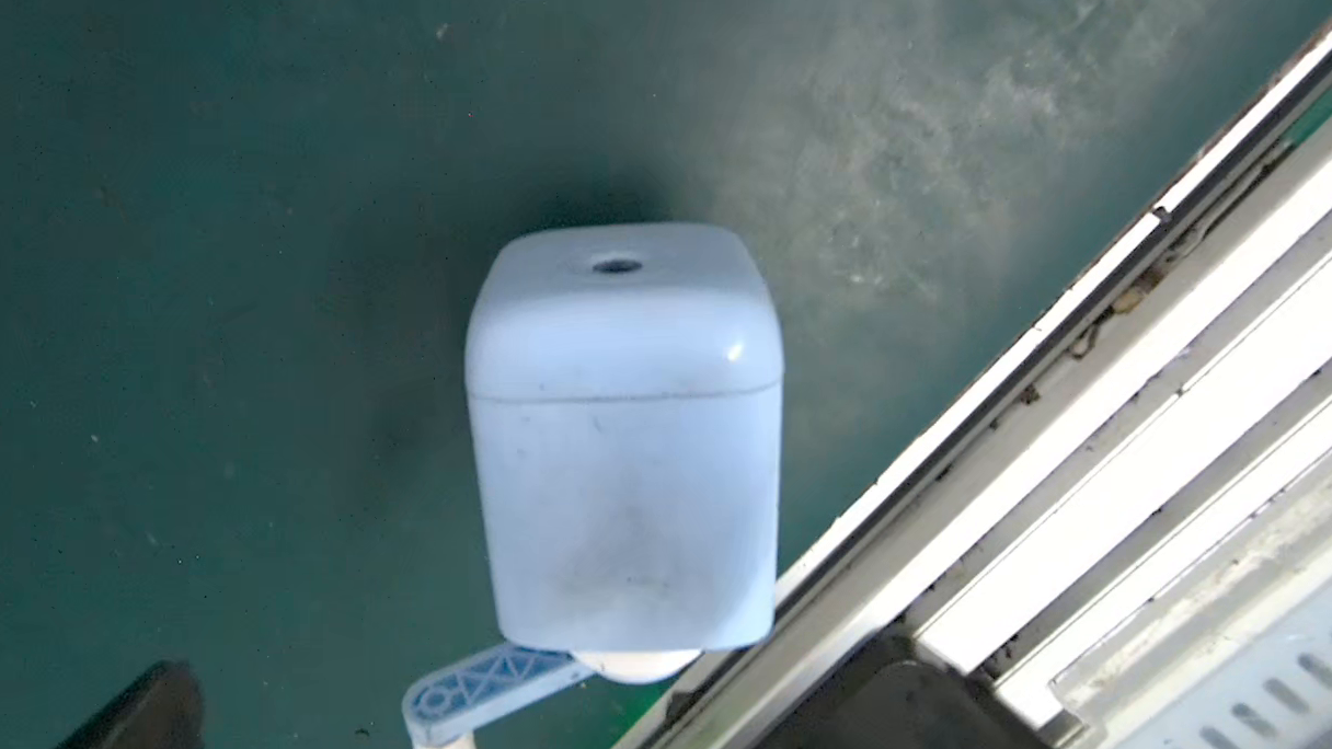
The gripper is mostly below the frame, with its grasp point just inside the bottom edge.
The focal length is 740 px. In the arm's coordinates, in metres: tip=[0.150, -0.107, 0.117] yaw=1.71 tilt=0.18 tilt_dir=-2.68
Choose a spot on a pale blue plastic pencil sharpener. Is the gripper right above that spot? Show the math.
Pale blue plastic pencil sharpener: at (621, 448)
Spot straight below the gripper: (574, 577)
Gap right in the image ≈ 0.008 m
Gap up in the image ≈ 0.022 m
Image right, in the arm's axes = (cos(yaw), sin(yaw)) = (cos(1.71), sin(1.71)) = (-0.139, 0.990)
Image up, in the arm's axes = (-sin(yaw), cos(yaw)) = (-0.990, -0.139)
Move = gap right * image right + gap up * image up = 0.008 * (-0.139, 0.990) + 0.022 * (-0.990, -0.139) = (-0.023, 0.005) m
Target = tip + move = (0.150, -0.107) + (-0.023, 0.005) = (0.127, -0.102) m
Length of the move = sqrt((-0.023)^2 + 0.005^2) = 0.024 m
Lined up (within 0.02 m)? 0.024 >= 0.02, so no
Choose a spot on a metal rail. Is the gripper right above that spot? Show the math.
Metal rail: at (1219, 336)
Spot straight below the gripper: (574, 577)
Gap right in the image ≈ 0.161 m
Gap up in the image ≈ 0.014 m
Image right, in the arm's axes = (cos(yaw), sin(yaw)) = (cos(1.71), sin(1.71)) = (-0.139, 0.990)
Image up, in the arm's axes = (-sin(yaw), cos(yaw)) = (-0.990, -0.139)
Move = gap right * image right + gap up * image up = 0.161 * (-0.139, 0.990) + 0.014 * (-0.990, -0.139) = (-0.036, 0.157) m
Target = tip + move = (0.150, -0.107) + (-0.036, 0.157) = (0.114, 0.050) m
Length of the move = sqrt((-0.036)^2 + 0.157^2) = 0.161 m
Lined up (within 0.02 m)? 0.161 >= 0.02, so no
